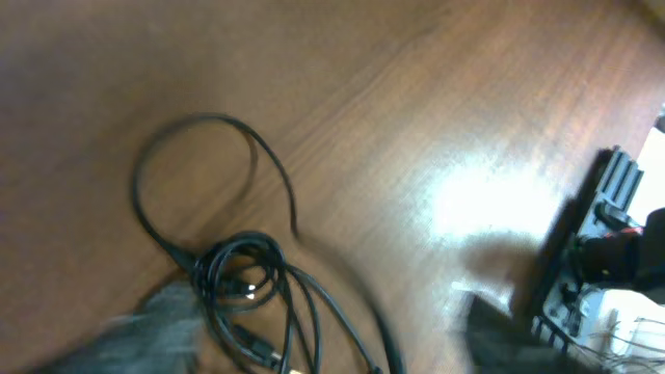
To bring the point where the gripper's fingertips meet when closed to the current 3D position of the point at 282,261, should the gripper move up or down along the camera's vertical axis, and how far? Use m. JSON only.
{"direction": "down", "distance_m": 0.042}

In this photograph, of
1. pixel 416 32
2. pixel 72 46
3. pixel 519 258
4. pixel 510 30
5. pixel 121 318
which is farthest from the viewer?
pixel 510 30

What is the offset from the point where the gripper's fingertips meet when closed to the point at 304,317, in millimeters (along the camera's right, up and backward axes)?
(-28, -99, -251)

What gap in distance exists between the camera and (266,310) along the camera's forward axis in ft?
1.108

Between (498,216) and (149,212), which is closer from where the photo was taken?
(149,212)

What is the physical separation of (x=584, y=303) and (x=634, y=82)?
1.387 ft

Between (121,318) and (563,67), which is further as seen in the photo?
(563,67)

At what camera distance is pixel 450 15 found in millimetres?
496

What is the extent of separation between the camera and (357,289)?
0.367m

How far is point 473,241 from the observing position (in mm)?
420

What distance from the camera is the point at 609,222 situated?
449 mm

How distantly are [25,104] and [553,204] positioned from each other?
630mm

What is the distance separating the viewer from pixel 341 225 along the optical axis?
0.378 m

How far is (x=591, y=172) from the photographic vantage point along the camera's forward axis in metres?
0.503

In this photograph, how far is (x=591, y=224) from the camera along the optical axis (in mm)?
442

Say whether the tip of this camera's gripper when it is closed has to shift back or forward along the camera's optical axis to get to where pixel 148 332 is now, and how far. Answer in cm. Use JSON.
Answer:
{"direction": "back", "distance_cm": 2.3}

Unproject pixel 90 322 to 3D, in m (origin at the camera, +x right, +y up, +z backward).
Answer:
(-0.215, -0.119, -0.296)

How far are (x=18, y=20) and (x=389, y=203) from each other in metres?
0.429

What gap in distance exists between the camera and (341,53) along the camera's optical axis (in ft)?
1.407

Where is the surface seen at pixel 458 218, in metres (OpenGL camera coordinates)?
(0.157, -0.039, -0.422)

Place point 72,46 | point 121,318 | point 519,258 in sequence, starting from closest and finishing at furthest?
point 121,318 → point 72,46 → point 519,258

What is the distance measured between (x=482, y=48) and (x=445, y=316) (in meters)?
0.384

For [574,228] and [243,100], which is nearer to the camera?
[243,100]

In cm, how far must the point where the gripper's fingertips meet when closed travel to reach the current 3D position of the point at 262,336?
27.0

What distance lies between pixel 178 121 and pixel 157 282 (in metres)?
0.164

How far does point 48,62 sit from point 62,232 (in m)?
0.172

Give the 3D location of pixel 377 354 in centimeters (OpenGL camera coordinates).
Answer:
(4.7, -17.8, -35.7)
